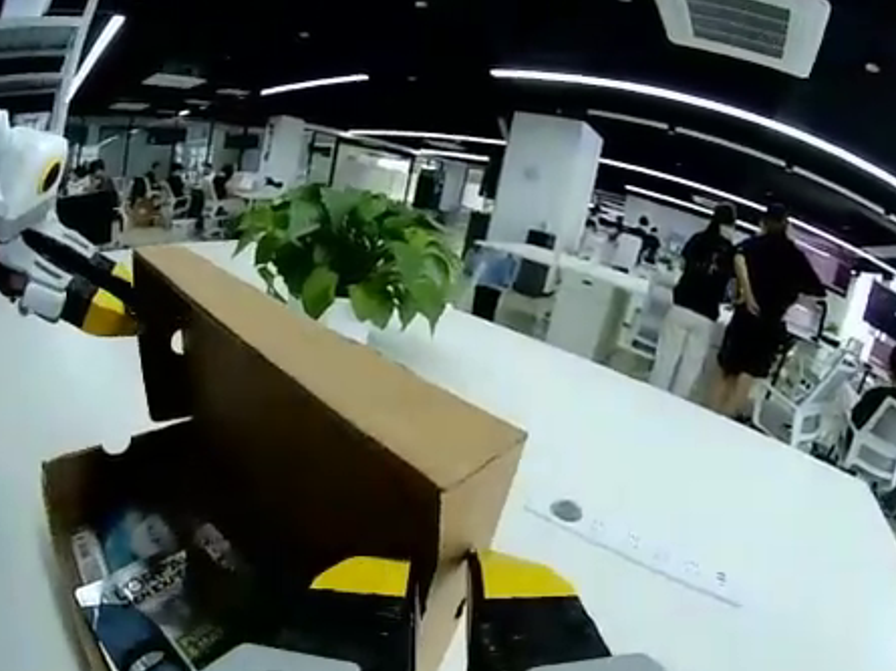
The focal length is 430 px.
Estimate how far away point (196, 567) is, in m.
0.216
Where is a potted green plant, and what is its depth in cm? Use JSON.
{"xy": [329, 244], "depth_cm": 57.4}
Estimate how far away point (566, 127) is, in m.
4.713
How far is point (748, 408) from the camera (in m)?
2.167
